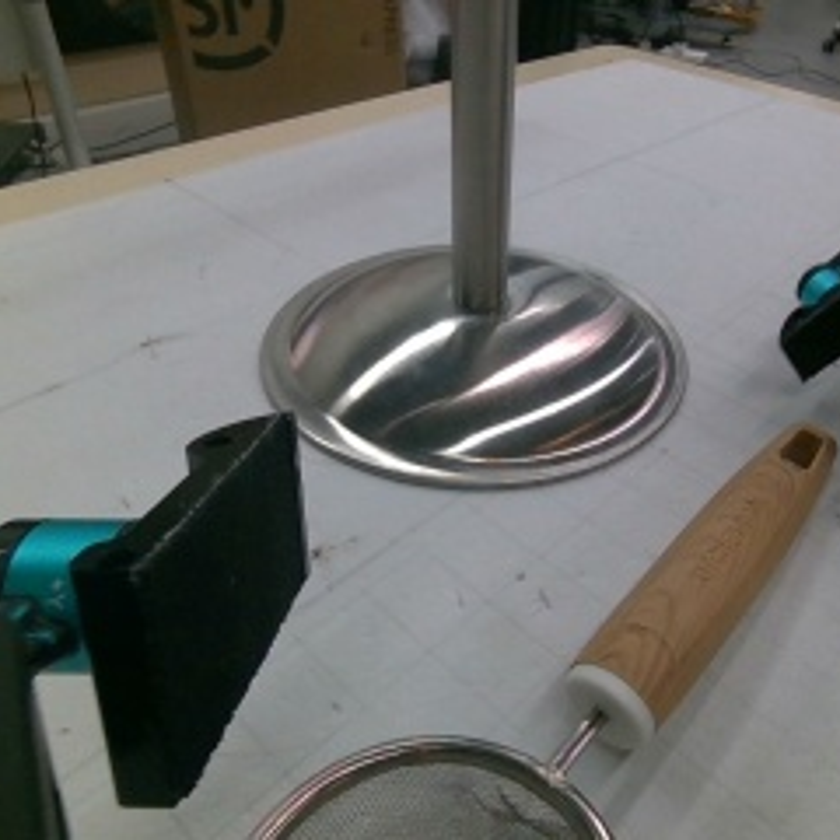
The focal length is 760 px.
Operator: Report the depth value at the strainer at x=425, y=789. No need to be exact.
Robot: Close to 15 cm.
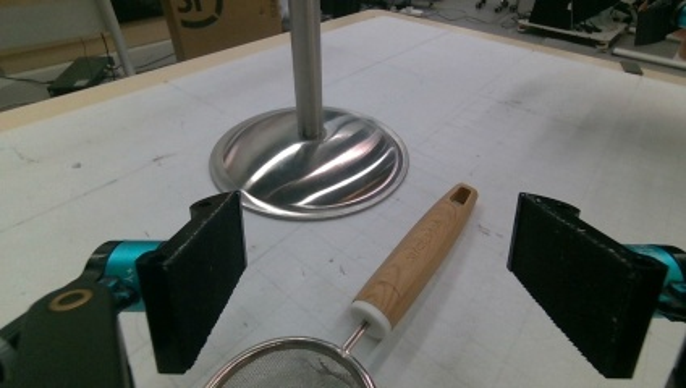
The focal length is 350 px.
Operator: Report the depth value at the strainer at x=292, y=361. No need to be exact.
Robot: Close to 15 cm.
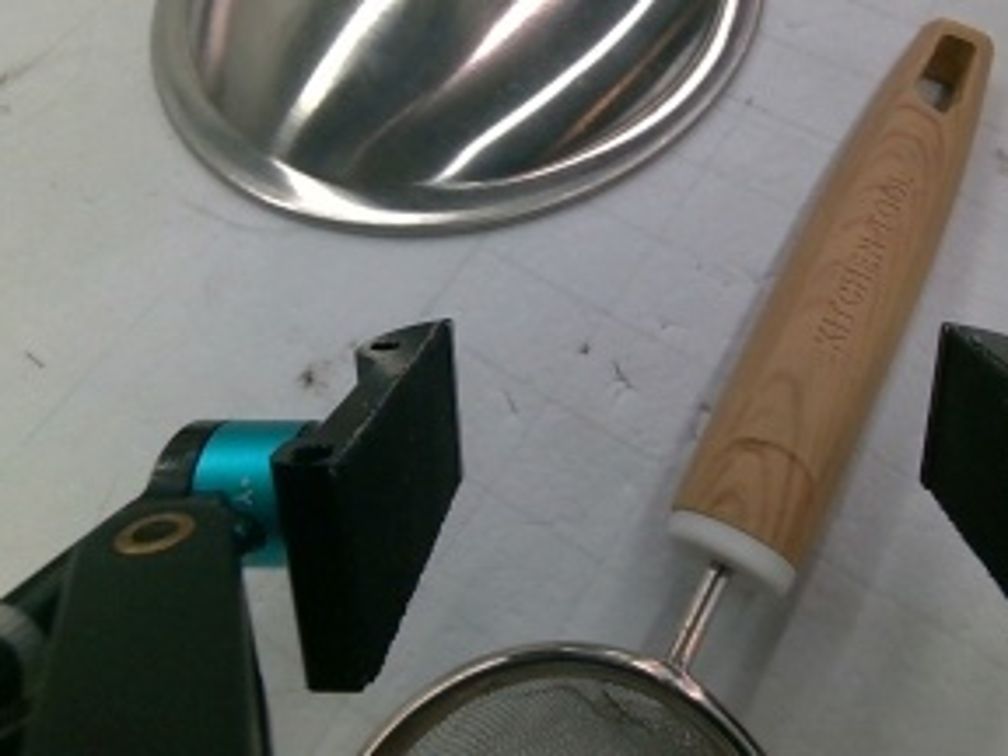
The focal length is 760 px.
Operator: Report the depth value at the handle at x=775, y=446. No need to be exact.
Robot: Close to 11 cm.
